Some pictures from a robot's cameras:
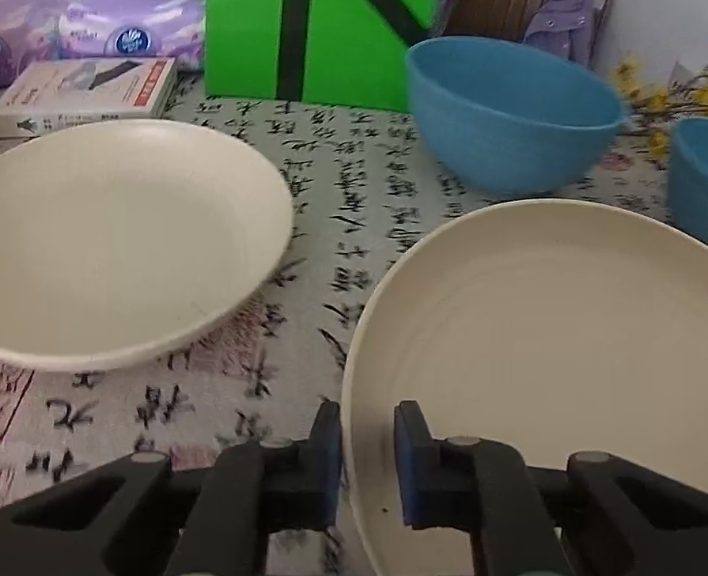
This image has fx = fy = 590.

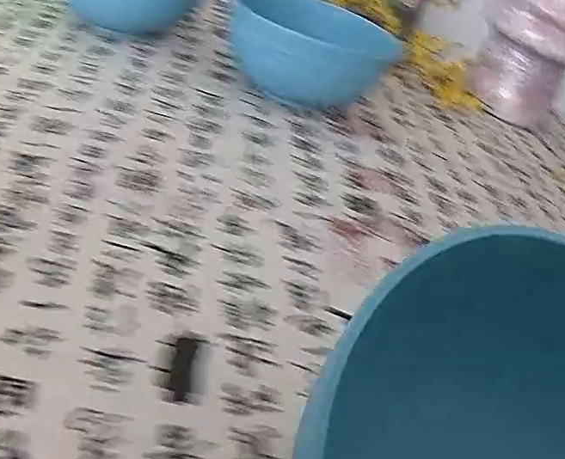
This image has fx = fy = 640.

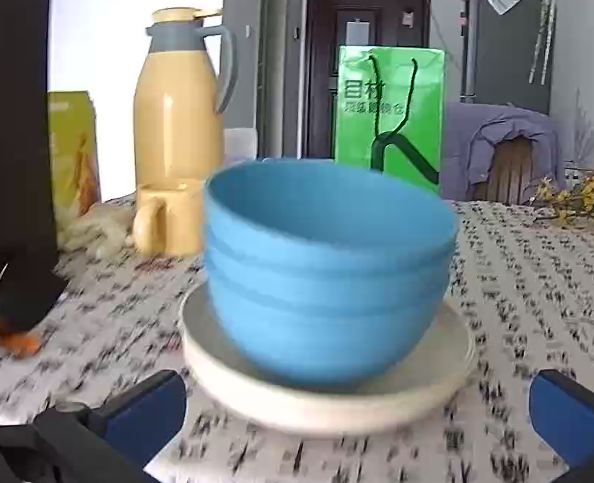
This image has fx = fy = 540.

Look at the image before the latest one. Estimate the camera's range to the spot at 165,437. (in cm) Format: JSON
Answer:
{"answer_cm": 23.1}
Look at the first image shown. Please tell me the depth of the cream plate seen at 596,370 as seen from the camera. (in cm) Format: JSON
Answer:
{"answer_cm": 20.9}
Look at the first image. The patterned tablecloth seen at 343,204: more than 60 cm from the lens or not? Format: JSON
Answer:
{"answer": false}
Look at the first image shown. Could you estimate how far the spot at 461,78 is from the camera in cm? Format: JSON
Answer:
{"answer_cm": 40.8}
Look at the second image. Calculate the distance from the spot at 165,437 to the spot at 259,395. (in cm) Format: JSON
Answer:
{"answer_cm": 4.8}
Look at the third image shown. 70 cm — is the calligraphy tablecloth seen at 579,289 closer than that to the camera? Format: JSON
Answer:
{"answer": true}
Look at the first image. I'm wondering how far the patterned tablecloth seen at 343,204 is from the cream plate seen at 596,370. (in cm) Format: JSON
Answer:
{"answer_cm": 18.9}
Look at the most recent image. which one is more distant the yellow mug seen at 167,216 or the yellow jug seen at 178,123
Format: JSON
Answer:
{"answer": "yellow jug"}
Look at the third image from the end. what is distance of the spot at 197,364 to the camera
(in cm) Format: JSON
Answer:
{"answer_cm": 24.8}
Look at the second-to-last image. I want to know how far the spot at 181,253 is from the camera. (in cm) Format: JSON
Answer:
{"answer_cm": 32.7}
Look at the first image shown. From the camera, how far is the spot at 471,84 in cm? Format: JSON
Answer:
{"answer_cm": 41.2}
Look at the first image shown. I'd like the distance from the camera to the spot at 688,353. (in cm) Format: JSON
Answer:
{"answer_cm": 21.0}
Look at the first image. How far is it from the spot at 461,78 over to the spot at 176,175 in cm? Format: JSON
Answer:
{"answer_cm": 21.5}
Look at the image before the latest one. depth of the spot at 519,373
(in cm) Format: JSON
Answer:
{"answer_cm": 20.4}
